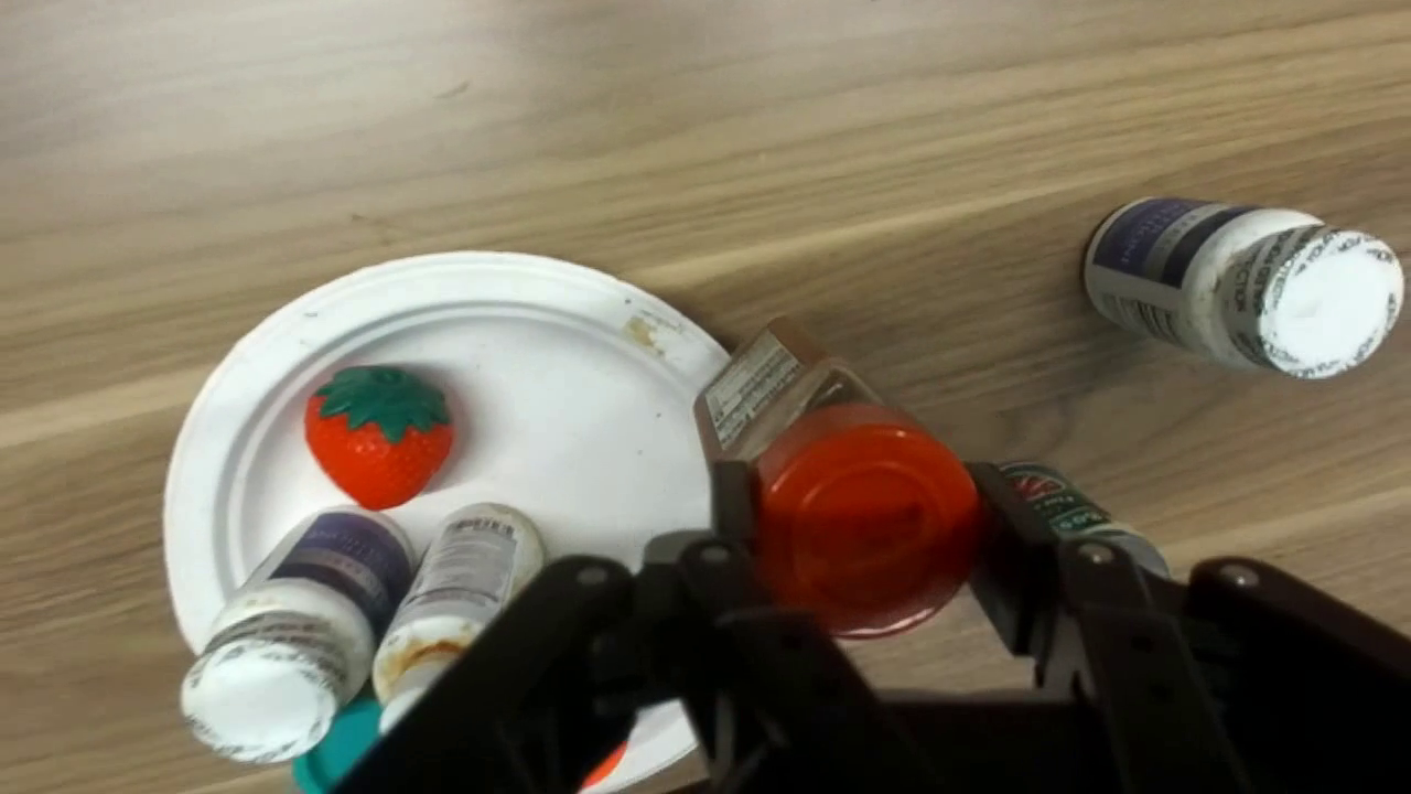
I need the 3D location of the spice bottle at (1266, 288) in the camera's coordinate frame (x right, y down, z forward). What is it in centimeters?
(14.4, -3.0, 21.0)
